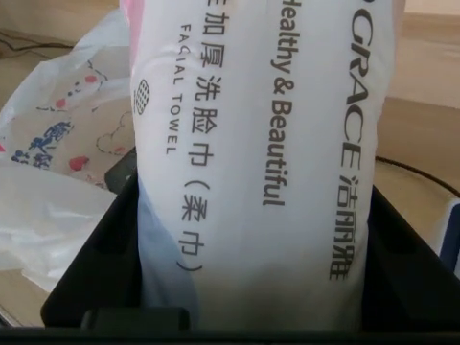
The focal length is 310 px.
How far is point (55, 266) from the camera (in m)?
0.23
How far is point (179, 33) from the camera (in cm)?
7.9
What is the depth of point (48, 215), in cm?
20.3
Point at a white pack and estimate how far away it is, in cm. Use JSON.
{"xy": [263, 72], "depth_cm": 7.7}
